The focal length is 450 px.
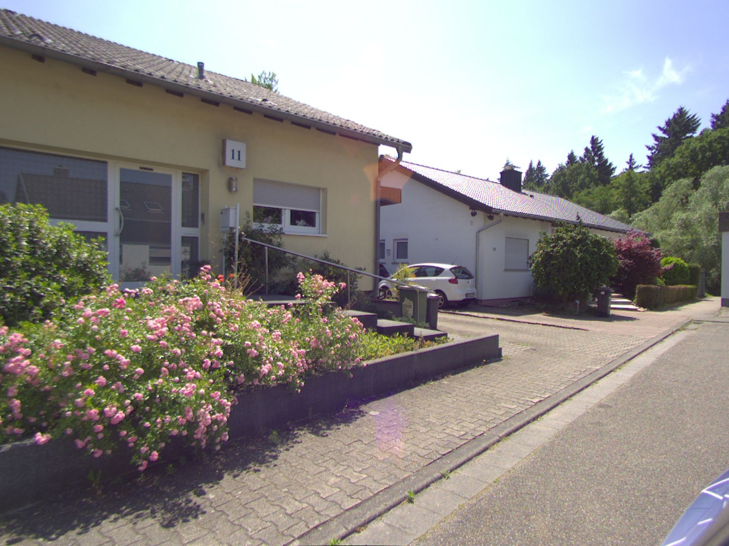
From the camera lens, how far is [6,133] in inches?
229

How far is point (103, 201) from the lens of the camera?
6.95 m

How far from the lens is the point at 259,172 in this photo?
328 inches

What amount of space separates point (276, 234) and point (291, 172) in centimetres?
128

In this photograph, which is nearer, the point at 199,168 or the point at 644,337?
the point at 199,168

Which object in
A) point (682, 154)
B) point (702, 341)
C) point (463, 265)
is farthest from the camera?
point (682, 154)

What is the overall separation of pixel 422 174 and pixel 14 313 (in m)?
16.8

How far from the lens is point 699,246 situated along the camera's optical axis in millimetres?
50672

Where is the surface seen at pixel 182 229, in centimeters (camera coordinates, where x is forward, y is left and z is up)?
(775, 315, 73)

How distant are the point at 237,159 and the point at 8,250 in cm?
451

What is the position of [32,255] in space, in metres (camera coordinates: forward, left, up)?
(3.81, 2.85, 0.15)

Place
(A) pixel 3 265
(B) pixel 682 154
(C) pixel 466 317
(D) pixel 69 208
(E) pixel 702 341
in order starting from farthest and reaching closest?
(B) pixel 682 154, (C) pixel 466 317, (E) pixel 702 341, (D) pixel 69 208, (A) pixel 3 265

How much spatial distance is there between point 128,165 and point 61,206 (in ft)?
3.79

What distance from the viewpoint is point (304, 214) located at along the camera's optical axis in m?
11.2

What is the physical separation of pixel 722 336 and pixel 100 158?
527 inches

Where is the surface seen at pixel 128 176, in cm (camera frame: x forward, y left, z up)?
(713, 377, 149)

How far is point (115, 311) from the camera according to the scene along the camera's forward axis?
3.67 m

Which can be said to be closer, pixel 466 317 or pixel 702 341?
pixel 702 341

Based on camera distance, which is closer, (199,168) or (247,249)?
(247,249)

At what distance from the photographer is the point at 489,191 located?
2035cm

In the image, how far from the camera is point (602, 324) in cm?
1261

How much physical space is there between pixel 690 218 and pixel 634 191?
3180cm

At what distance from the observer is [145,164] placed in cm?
732
